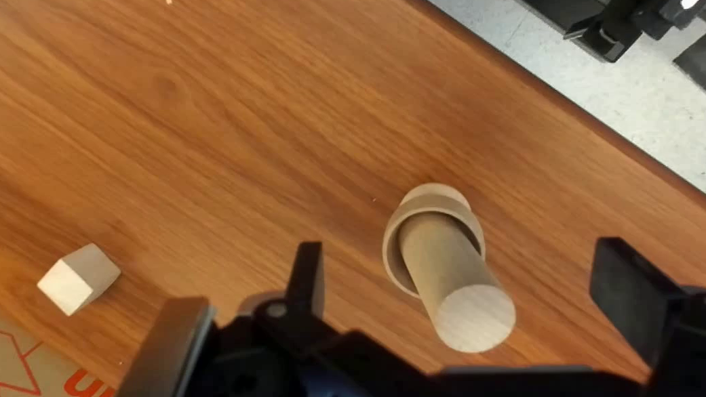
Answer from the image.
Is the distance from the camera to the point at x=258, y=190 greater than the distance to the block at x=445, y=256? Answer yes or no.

yes

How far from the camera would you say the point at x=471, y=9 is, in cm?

102.5 centimetres

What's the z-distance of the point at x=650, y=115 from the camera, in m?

1.017 metres

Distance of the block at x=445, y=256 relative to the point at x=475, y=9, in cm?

93.3 centimetres

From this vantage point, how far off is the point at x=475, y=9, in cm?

102.4 centimetres

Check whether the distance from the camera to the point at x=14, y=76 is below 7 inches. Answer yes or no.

no

